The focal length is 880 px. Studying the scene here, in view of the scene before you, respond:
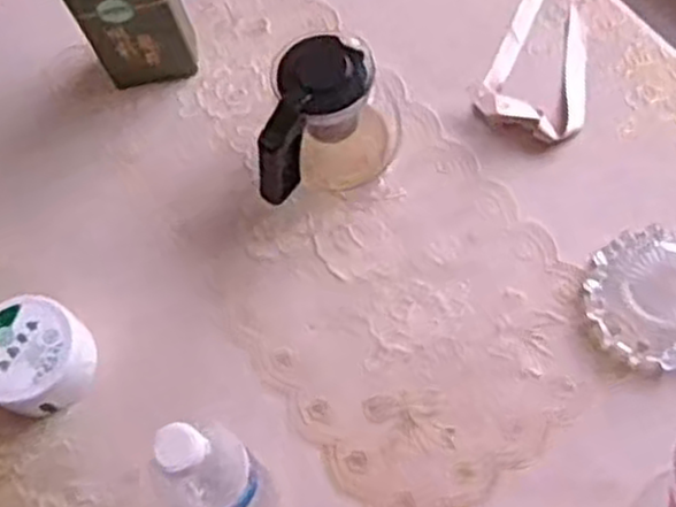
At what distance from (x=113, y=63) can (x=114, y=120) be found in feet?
0.235

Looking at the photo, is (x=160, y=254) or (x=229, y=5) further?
(x=229, y=5)

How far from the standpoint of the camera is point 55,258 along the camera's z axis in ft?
2.803

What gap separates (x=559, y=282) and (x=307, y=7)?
40.3 centimetres

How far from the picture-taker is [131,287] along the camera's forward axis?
2.717 feet

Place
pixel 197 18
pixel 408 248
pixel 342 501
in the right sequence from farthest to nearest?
pixel 197 18 > pixel 408 248 > pixel 342 501

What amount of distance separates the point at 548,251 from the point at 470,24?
10.34 inches

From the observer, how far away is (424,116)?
0.858 meters

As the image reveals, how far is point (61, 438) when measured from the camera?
0.771 m

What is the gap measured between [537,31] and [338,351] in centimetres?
38.6

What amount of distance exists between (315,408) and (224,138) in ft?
0.946

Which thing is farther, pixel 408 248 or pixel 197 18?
pixel 197 18

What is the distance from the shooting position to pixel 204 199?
2.827 feet

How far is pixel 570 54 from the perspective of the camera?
0.869 metres

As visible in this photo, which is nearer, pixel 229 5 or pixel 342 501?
pixel 342 501

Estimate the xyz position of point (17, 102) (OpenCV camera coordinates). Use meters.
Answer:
(-0.332, -0.157, 0.940)

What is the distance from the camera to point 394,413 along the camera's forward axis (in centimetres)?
75.5

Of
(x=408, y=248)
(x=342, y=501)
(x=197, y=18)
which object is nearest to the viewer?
(x=342, y=501)

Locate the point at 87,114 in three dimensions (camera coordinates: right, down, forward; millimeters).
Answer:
(-257, -144, 928)

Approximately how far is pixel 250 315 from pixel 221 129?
199mm

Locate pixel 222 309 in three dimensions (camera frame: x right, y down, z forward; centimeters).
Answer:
(-10.4, 5.1, 81.3)

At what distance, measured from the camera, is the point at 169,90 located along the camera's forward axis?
3.013 feet

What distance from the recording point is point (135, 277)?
2.739 ft
